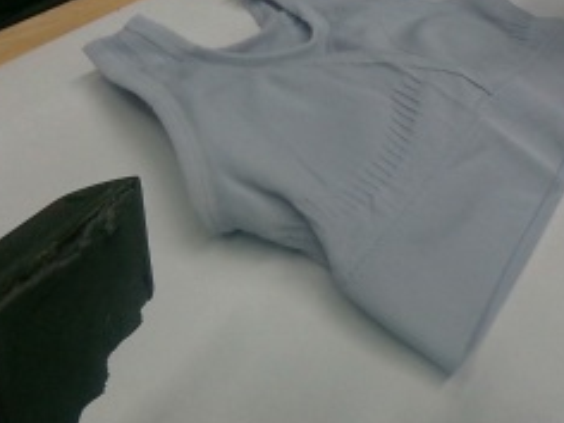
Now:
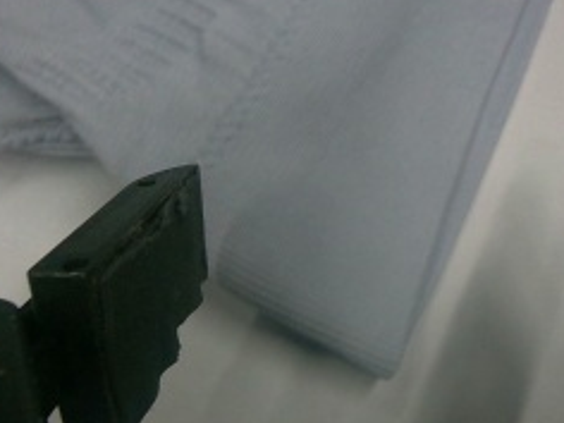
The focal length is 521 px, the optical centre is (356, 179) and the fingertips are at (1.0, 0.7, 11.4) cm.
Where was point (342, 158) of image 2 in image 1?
[436, 265]
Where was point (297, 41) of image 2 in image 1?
[418, 206]
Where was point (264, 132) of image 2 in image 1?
[399, 245]
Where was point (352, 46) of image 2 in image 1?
[445, 212]
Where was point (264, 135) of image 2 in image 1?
[399, 247]
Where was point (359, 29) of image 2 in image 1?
[449, 205]
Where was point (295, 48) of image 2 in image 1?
[416, 210]
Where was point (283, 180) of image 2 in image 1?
[406, 269]
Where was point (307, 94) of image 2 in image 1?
[421, 231]
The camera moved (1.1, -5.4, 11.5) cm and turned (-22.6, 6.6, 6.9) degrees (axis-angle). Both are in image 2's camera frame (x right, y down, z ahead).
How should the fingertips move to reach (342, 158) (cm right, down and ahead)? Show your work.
In image 1: (436, 265)
Lens distortion: small
With the camera's turn undone = (436, 265) rotated by (22.6, -6.6, -6.9) degrees = (373, 50)
Disparity in y = 50 − 158 = -108 px
Pixels from centre = 50 − 179 = -129 px
Depth = (focal length × move down − pixels from centre × move ahead) ÷ disparity = (521 × (-5.4) − (-129) × 11.5) ÷ (-108) = (-2813.4 − (-1483.5)) ÷ (-108) = -1329.9 ÷ (-108) = 12.3 cm
Right of the camera = (x − centre x) × depth ÷ focal length = (342 − 356) × 12.3 ÷ 521 = -0.3 cm
Down from the camera = (y − centre y) × depth ÷ focal length = (158 − 179) × 12.3 ÷ 521 = -0.5 cm
Offset = (right, down, depth) − fingertips = (-0.3, -0.5, 12.3) − (1.0, 0.7, 11.4) = (-1.3, -1.2, 0.9) cm
Would the fingertips close on that exact spot? maybe
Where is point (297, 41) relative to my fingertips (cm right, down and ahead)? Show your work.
In image 1: (418, 206)
Lens distortion: small
With the camera's turn undone = (418, 206) rotated by (22.6, -6.6, -6.9) degrees = (349, -11)
Disparity in x = 349 − 297 = 52 px
Pixels from centre = 349 − 356 = -7 px
Depth = (focal length × move right − pixels from centre × move ahead) ÷ disparity = (521 × 1.1 − (-7) × 11.5) ÷ 52 = (573.1 − (-80.5)) ÷ 52 = 653.6 ÷ 52 = 12.6 cm
Right of the camera = (x − centre x) × depth ÷ focal length = (297 − 356) × 12.6 ÷ 521 = -1.4 cm
Down from the camera = (y − centre y) × depth ÷ focal length = (41 − 179) × 12.6 ÷ 521 = -3.3 cm
Offset = (right, down, depth) − fingertips = (-1.4, -3.3, 12.6) − (1.0, 0.7, 11.4) = (-2.4, -4.0, 1.2) cm
Would the fingertips close on that exact spot? no
